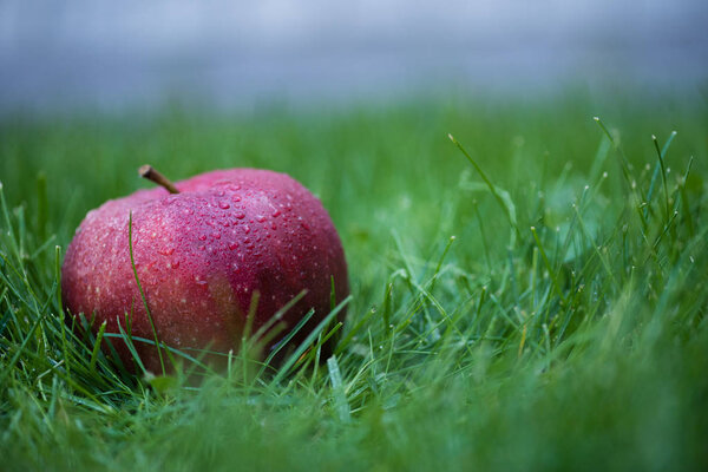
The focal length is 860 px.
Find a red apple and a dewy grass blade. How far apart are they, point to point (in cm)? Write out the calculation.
Red apple: pixel (205, 261), depth ≈ 23.2 cm
Dewy grass blade: pixel (143, 294), depth ≈ 23.2 cm
Offset in the image plane ≈ 1.9 cm
Depth offset = 23.2 − 23.2 = 0.0 cm
Total distance = √(offset in the image plane² + depth offset²) = √(1.9² + 0.0²) = 1.9 cm
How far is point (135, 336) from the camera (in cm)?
23.7
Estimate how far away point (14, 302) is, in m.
0.257
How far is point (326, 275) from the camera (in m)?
0.250
